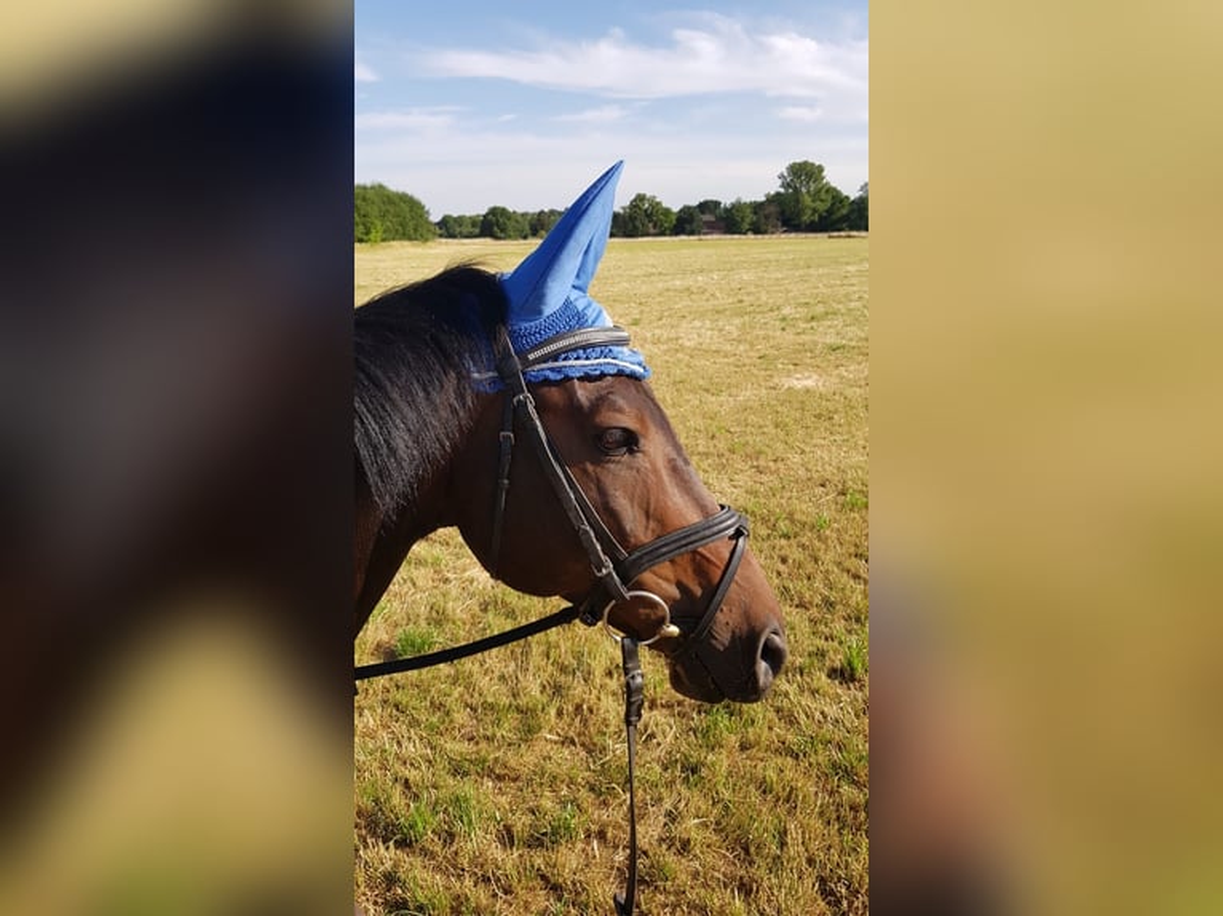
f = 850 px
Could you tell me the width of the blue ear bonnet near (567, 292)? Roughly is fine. ~22cm
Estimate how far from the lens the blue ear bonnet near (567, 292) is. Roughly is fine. ~118cm
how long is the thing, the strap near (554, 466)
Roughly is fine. ~40cm
